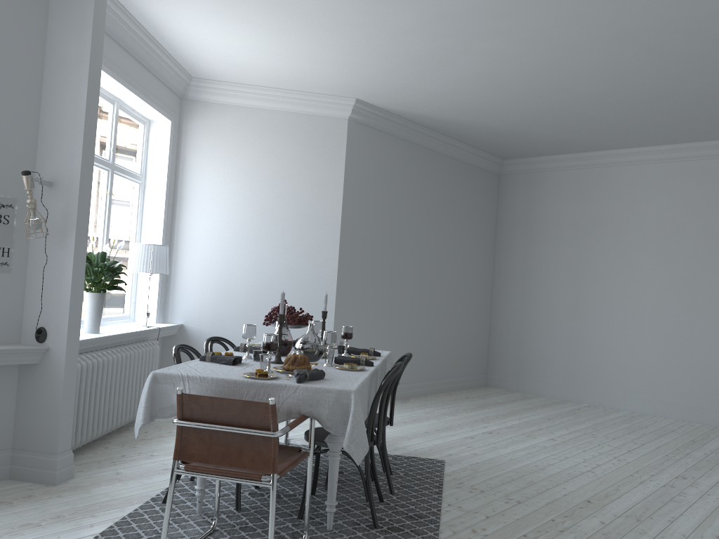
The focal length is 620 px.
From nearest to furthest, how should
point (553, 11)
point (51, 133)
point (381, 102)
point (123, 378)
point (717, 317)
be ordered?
point (51, 133), point (553, 11), point (123, 378), point (381, 102), point (717, 317)

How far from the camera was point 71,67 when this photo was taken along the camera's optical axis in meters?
3.91

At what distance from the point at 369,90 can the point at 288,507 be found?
4.22 meters

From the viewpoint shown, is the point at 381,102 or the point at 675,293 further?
the point at 675,293

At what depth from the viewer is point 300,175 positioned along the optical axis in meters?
6.67

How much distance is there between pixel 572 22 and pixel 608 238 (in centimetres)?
433

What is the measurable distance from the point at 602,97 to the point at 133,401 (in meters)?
5.16

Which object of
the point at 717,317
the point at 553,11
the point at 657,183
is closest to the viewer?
the point at 553,11

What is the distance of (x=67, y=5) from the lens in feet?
12.9

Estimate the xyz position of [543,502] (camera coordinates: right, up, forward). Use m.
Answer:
(1.21, -1.54, 4.10)

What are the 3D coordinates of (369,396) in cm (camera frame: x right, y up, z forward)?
(6, -73, 356)

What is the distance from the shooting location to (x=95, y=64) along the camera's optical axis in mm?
3958

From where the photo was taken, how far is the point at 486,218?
9.10 metres

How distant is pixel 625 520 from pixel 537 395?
4.86 m

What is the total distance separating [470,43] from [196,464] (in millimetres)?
3819

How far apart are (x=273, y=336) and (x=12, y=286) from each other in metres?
1.80

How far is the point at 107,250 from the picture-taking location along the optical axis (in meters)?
5.03

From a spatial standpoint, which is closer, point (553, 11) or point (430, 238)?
point (553, 11)

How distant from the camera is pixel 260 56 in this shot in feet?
18.4

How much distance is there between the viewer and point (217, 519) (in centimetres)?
330

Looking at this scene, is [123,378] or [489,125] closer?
[123,378]

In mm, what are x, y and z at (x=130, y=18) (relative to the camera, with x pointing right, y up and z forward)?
(-1803, 1974, 4896)

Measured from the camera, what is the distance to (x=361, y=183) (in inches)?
275
